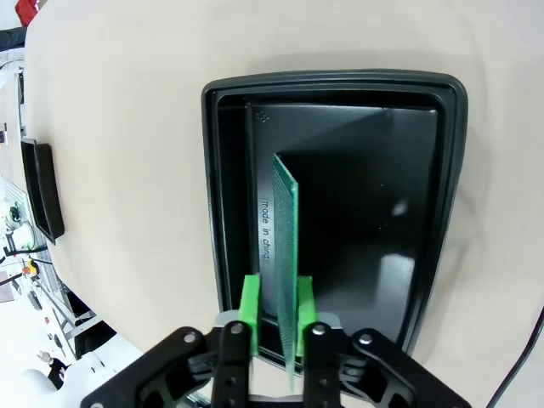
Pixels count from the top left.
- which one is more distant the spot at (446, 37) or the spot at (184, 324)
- The more distant is the spot at (184, 324).
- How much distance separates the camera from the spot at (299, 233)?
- About 0.195 metres.
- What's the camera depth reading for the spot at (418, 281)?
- Maybe 0.141 metres.
